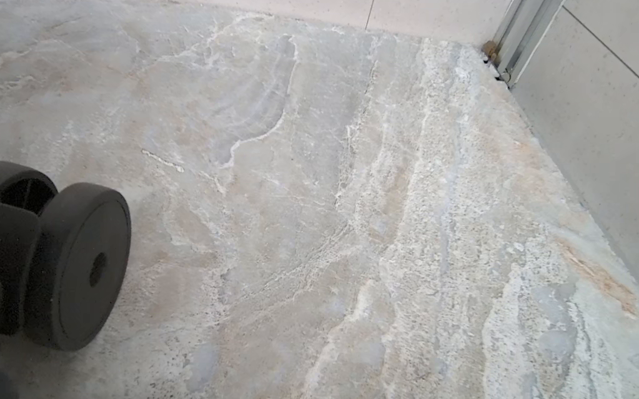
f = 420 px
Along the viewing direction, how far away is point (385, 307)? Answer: ~0.20 meters
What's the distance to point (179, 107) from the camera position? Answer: ~0.27 meters
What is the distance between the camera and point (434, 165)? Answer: ~0.28 meters
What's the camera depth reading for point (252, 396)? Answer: ~0.16 meters
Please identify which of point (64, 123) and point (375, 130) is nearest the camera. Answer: point (64, 123)
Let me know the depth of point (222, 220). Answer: ~0.21 meters
